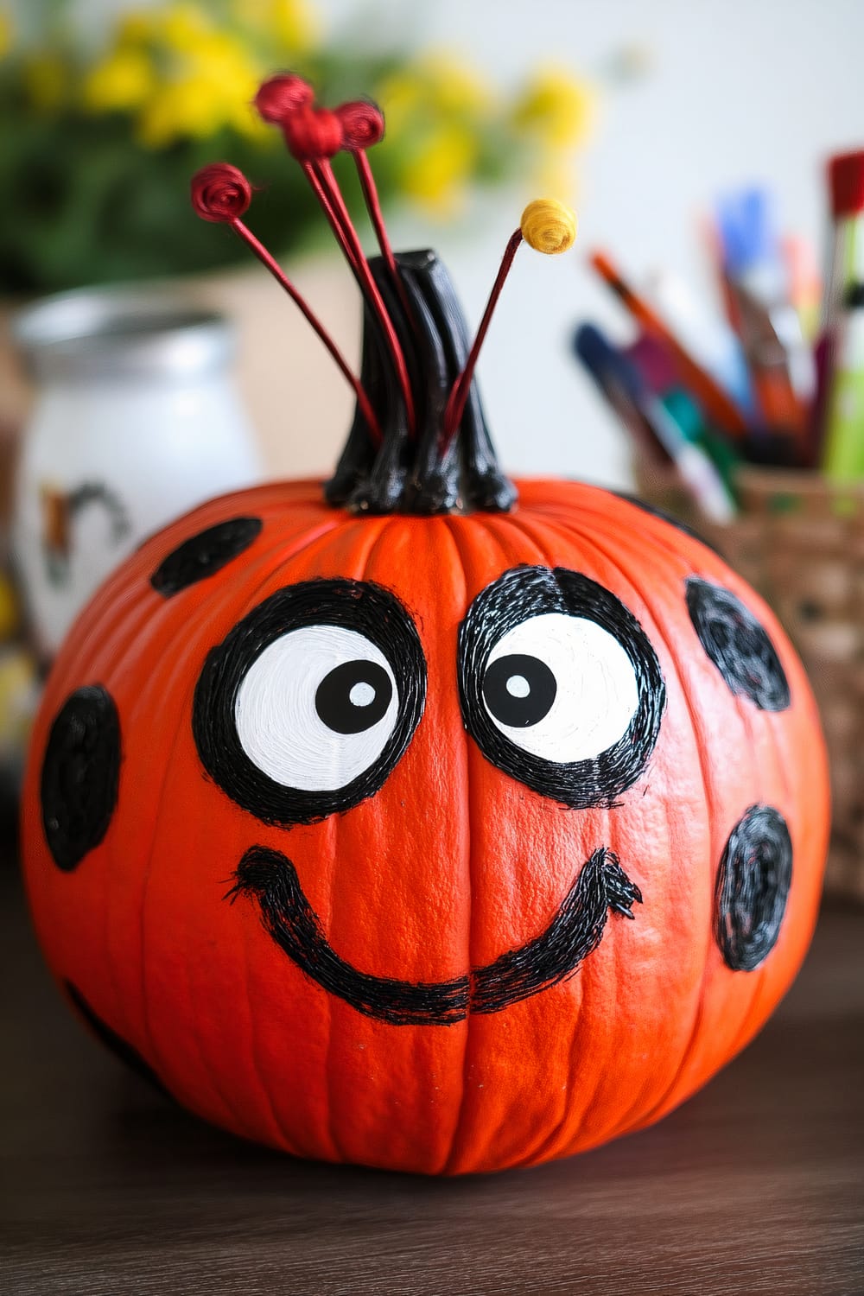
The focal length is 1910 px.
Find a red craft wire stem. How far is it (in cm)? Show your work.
Location: (358, 266)
Edge pixels: (316, 162), (412, 435)
Apparent size = √((412 − 316)² + (435 − 162)²) = 289 px
Physical size ≈ 8.2 cm
Distance = focal length × physical size ÷ apparent size = 1910 × 8.2 ÷ 289 = 54.2 cm
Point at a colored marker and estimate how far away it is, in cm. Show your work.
Location: (657, 422)
Edge pixels: (579, 329), (732, 516)
Apparent size = √((732 − 579)² + (516 − 329)²) = 242 px
Physical size ≈ 9.2 cm
Distance = focal length × physical size ÷ apparent size = 1910 × 9.2 ÷ 242 = 72.6 cm
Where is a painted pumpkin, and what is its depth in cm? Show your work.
Location: (428, 798)
Edge pixels: (85, 619), (785, 985)
Apparent size = √((785 − 85)² + (985 − 619)²) = 790 px
Physical size ≈ 22.0 cm
Distance = focal length × physical size ÷ apparent size = 1910 × 22.0 ÷ 790 = 53.2 cm
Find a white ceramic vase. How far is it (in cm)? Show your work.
Location: (118, 437)
Edge pixels: (38, 650), (173, 297)
Apparent size = √((173 − 38)² + (650 − 297)²) = 378 px
Physical size ≈ 14.3 cm
Distance = focal length × physical size ÷ apparent size = 1910 × 14.3 ÷ 378 = 72.3 cm
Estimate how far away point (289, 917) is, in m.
0.514
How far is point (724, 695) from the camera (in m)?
0.549
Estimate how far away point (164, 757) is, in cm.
53.5
